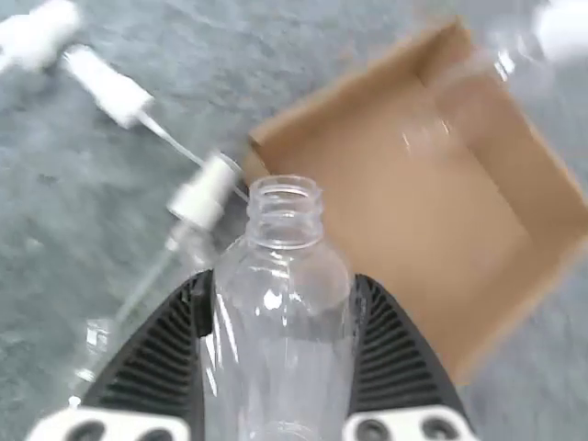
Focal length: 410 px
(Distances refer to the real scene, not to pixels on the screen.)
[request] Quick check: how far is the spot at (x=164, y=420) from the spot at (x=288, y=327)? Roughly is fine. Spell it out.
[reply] Five centimetres.
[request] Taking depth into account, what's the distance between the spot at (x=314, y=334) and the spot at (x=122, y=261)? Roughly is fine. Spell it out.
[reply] Fourteen centimetres.
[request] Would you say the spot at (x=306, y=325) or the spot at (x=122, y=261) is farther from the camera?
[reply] The spot at (x=122, y=261).
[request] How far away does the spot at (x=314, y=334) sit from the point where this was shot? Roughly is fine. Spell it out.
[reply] Twelve centimetres.
